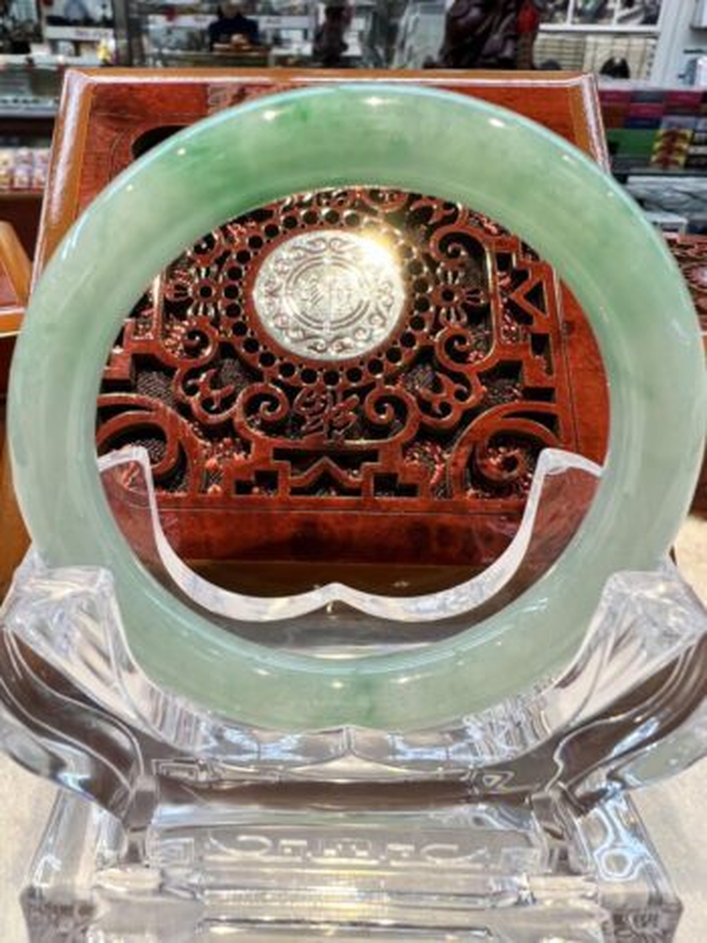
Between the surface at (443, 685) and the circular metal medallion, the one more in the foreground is the surface at (443, 685).
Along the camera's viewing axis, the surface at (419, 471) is 228 millimetres out.
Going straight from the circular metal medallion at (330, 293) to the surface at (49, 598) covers 87 millimetres.
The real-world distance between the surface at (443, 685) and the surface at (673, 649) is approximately 31 millimetres.
